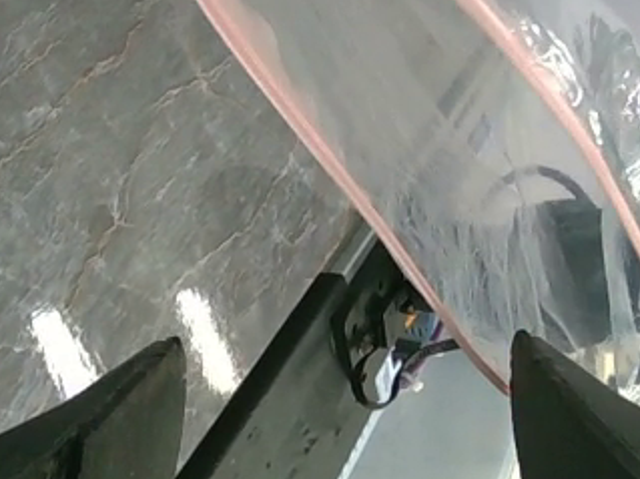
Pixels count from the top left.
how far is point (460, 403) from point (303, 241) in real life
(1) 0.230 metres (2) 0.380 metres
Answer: (2) 0.380 metres
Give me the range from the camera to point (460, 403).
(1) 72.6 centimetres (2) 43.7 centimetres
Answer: (1) 72.6 centimetres
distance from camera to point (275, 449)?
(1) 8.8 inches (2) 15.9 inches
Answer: (2) 15.9 inches
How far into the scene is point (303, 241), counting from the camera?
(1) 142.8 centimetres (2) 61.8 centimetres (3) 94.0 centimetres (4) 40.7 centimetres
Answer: (4) 40.7 centimetres
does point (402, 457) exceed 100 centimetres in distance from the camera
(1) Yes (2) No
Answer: (2) No
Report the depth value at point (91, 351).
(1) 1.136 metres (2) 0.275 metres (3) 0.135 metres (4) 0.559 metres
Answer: (2) 0.275 metres
